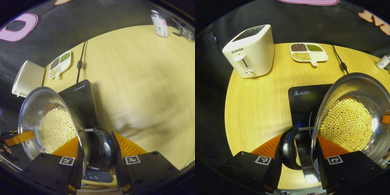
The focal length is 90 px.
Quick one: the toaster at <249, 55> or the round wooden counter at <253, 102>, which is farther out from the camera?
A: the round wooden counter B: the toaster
A
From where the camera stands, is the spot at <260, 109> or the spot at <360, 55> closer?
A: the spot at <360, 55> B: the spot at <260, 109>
B
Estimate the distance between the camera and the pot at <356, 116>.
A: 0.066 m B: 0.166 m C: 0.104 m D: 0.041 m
B
